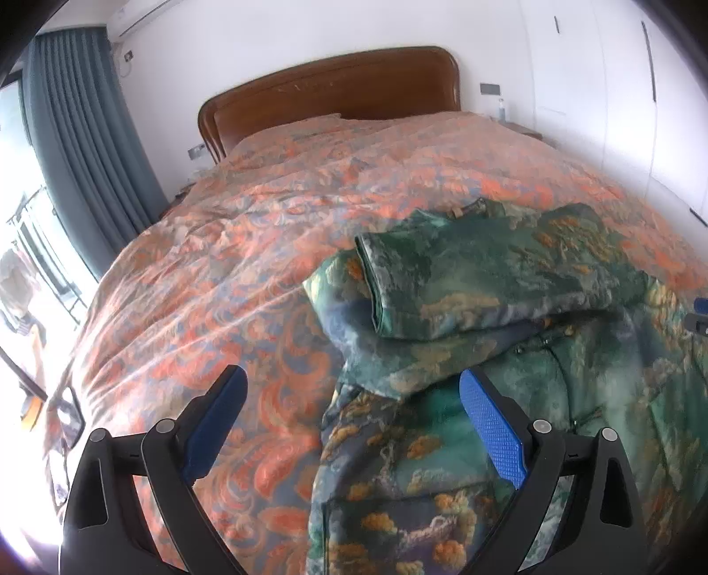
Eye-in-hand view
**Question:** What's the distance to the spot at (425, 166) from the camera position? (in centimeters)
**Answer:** 69.9

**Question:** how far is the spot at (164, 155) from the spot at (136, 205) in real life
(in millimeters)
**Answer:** 496

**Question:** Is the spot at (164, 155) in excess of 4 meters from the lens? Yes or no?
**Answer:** No.

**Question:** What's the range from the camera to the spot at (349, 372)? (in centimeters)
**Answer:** 24.7

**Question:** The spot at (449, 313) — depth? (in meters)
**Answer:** 0.245

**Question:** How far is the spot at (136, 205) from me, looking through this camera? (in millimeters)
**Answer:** 1546

